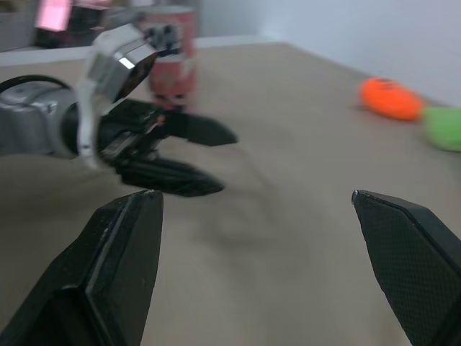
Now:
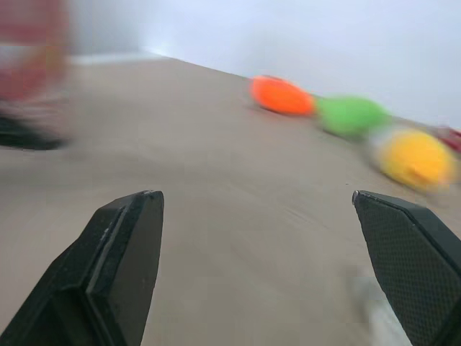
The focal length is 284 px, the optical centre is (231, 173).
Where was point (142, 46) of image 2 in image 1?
[260, 30]
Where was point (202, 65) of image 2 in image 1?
[313, 54]
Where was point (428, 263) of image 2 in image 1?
on the gripper
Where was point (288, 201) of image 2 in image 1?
hidden
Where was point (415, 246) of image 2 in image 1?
on the gripper
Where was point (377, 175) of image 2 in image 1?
out of view
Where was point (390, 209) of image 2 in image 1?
on the gripper
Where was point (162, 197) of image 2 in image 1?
on the gripper
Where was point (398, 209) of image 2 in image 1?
on the gripper
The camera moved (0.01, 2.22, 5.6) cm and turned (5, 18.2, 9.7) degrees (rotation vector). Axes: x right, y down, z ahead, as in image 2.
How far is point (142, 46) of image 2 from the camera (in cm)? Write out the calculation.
Match in image 1: (260, 30)
Lens distortion: small
With the camera's turn undone = (260, 30) rotated by (-5, -18.2, -9.7) degrees = (147, 61)
Shift in y = 61 − 46 = 15 px
Pixels from centre = 61 − 173 = -112 px
Depth = (focal length × move down − pixels from centre × move ahead) ÷ shift = (284 × 2.22 − (-112) × 5.6) ÷ 15 = (630.48 − (-627.2)) ÷ 15 = 1257.68 ÷ 15 = 83.8 cm
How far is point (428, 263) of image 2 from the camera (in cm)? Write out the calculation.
Match in image 1: it moves with the camera, so can't triangulate
Estimated depth ≈ 6.5 cm
